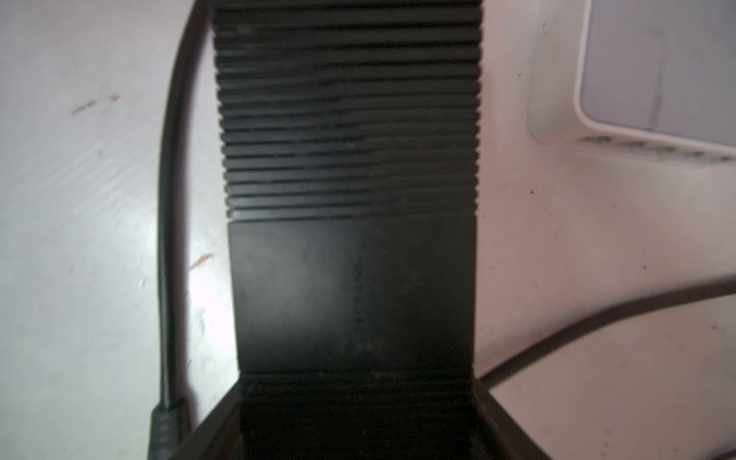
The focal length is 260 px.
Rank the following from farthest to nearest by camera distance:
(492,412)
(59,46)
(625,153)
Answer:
(625,153) > (59,46) > (492,412)

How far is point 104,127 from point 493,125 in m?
0.161

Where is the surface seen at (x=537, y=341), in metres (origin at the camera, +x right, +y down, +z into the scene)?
(0.088, 0.050, 0.123)

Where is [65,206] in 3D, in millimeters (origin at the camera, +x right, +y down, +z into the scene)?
(-112, -8, 100)

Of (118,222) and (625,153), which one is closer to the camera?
(118,222)

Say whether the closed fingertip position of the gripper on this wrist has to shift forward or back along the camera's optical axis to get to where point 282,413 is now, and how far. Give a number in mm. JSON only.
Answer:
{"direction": "back", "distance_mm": 26}

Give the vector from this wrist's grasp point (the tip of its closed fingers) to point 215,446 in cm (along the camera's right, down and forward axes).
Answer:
(-2.9, -0.7, -3.9)

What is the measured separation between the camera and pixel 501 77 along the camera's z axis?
4.56 inches

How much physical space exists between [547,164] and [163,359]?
18.3 centimetres

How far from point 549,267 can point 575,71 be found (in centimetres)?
7.7

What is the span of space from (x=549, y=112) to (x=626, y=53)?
0.029 m

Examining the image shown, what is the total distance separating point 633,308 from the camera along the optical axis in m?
0.125

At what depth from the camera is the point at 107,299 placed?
0.103 metres

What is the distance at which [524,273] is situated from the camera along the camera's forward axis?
12.1cm

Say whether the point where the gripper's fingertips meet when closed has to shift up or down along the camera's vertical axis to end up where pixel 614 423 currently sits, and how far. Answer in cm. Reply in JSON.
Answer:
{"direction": "down", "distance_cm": 4.1}

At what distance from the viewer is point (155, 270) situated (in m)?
0.104

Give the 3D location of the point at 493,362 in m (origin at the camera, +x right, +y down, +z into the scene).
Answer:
(0.066, 0.059, 0.121)

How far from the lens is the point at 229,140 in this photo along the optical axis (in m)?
0.064

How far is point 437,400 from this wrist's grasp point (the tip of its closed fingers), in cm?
3.6

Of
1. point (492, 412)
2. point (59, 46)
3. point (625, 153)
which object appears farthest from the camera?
point (625, 153)

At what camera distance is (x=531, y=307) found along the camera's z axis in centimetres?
12.2

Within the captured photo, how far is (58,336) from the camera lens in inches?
4.01

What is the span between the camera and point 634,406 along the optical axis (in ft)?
0.431

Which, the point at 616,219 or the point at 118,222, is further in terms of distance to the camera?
the point at 616,219

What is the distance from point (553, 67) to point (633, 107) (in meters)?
0.032

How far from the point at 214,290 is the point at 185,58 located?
0.285 ft

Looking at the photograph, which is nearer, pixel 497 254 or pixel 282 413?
pixel 282 413
